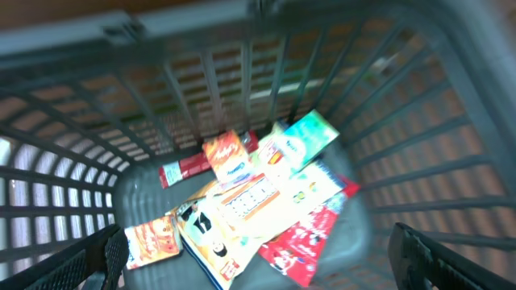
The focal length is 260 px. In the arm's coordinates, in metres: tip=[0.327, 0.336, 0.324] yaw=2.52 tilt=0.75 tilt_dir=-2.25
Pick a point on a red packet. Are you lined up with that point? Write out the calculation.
Red packet: pixel (293, 250)
Spot straight below the gripper: (245, 228)
Offset right in the picture ≈ 0.068 m
Offset up in the picture ≈ -0.029 m
Picture right, in the arm's axes = (cos(yaw), sin(yaw)) = (cos(2.52), sin(2.52)) = (-0.813, 0.582)
Picture up, in the arm's axes = (-sin(yaw), cos(yaw)) = (-0.582, -0.813)
Move = offset right · picture right + offset up · picture up = 0.068 · (-0.813, 0.582) + (-0.029) · (-0.582, -0.813) = (-0.038, 0.063) m
Goal = tip + move = (0.327, 0.336) + (-0.038, 0.063) = (0.289, 0.399) m
Distance to move = √((-0.038)² + 0.063²) = 0.074 m
Lined up (within 0.02 m)? 0.074 ≥ 0.02, so no
